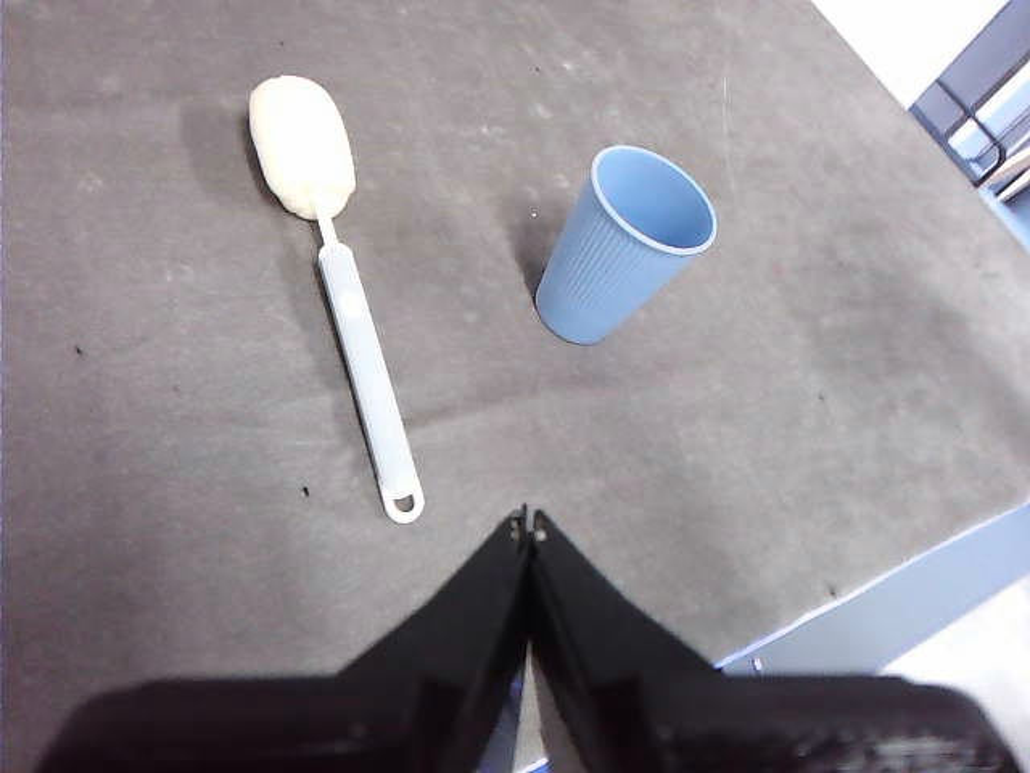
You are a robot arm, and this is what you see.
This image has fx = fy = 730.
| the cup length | 123 millimeters |
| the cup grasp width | 68 millimeters |
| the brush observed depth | 395 millimeters |
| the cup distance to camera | 396 millimeters |
